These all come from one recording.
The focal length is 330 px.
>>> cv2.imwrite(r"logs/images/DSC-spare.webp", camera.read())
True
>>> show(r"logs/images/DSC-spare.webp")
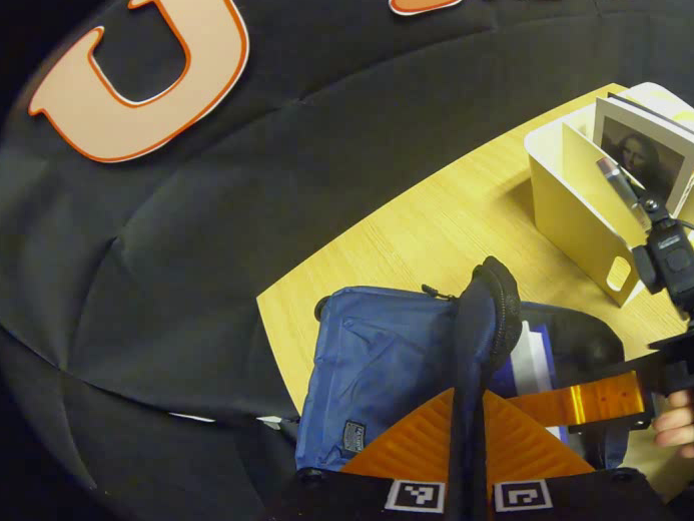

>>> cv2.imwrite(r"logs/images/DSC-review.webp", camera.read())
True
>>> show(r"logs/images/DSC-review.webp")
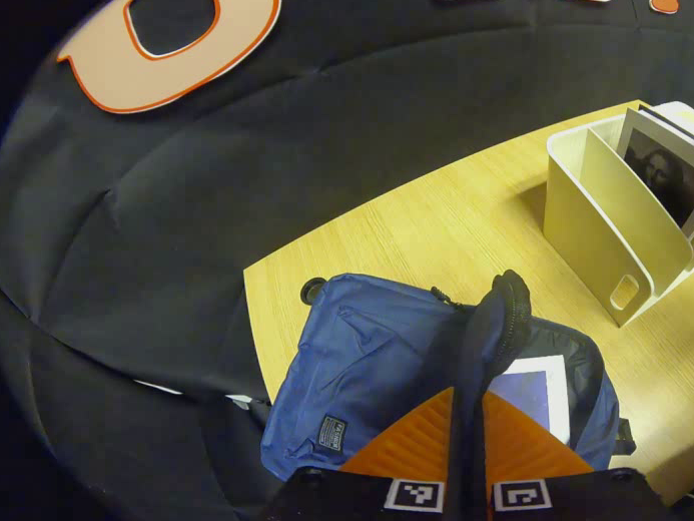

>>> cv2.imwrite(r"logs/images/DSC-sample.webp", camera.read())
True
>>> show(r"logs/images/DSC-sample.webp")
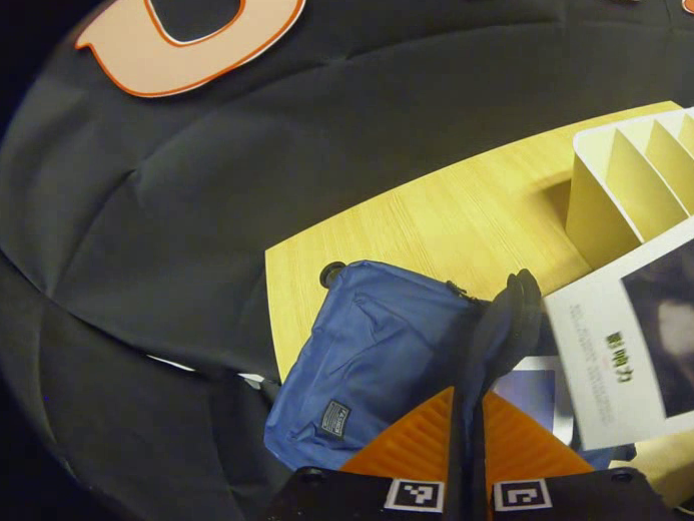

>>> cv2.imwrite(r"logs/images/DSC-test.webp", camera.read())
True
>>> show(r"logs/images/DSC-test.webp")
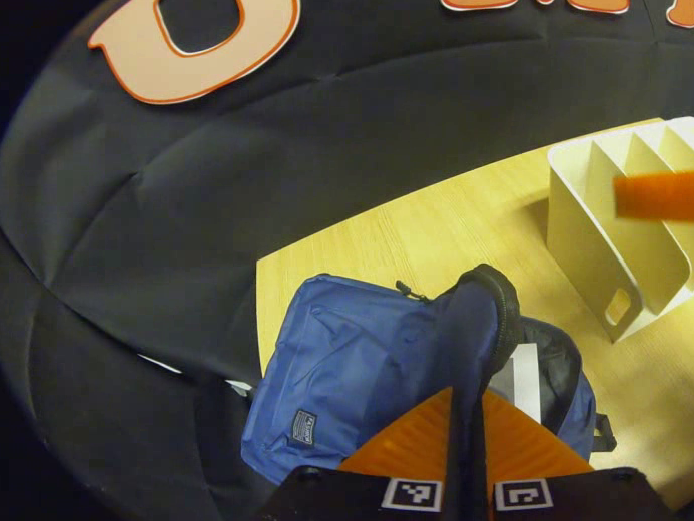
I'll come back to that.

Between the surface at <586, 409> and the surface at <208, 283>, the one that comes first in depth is the surface at <586, 409>.
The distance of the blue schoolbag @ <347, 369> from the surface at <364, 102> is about 16.1 in.
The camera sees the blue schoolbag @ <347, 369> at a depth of 14.0 in.
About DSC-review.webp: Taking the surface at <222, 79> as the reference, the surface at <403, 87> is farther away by 3.2 in.
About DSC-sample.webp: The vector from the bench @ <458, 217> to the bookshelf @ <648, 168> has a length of 12.8 in.
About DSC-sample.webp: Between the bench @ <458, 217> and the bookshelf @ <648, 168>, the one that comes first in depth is the bookshelf.
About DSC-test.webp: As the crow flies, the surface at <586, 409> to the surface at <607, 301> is 6.4 in.
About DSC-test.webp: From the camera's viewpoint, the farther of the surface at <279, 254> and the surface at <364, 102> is the surface at <279, 254>.
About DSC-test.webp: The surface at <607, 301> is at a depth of 11.2 in.
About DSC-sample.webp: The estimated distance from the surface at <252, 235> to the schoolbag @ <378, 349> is 15.7 in.
